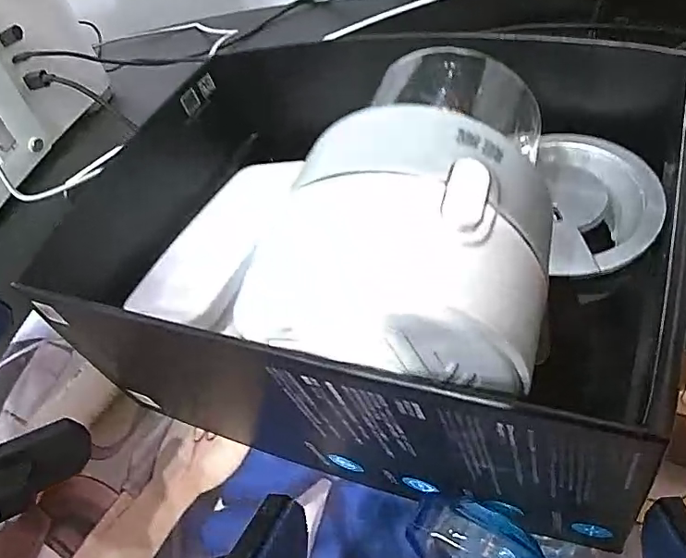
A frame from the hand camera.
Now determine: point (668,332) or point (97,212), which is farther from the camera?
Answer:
Point (97,212).
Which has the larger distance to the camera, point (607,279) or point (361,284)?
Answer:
Point (607,279).
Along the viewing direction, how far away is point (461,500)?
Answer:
4.8 inches.
